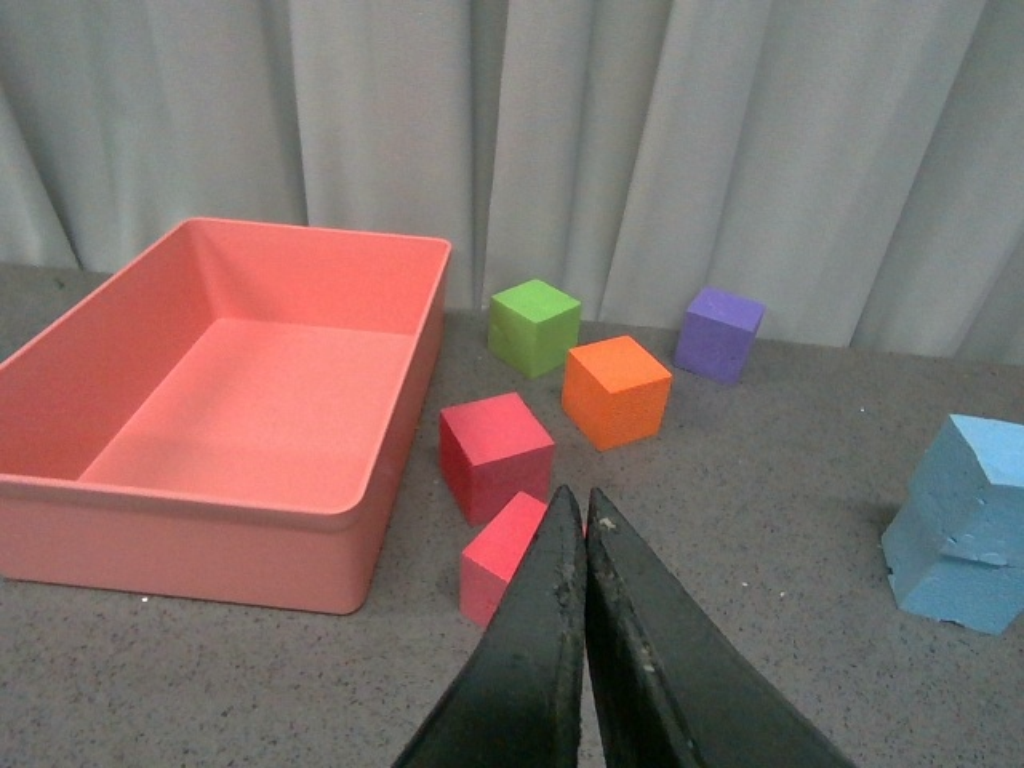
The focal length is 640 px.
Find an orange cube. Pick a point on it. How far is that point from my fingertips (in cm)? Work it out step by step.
Where the fingertips would meet: pixel (575, 509), depth ≈ 10.2 cm
Orange cube: pixel (616, 388), depth ≈ 47.6 cm
Ahead = object depth - fingertip depth = 47.6 - 10.2 = 37.4 cm
Right of the fingertips ≈ 6.9 cm
Down from the fingertips ≈ -2.2 cm
Distance = √(ahead² + right² + down²) = √(37.4² + 6.9² + (-2.2)²) = 38.1 cm
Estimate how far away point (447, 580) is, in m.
0.400
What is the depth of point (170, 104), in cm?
57.2
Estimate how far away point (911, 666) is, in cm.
37.3
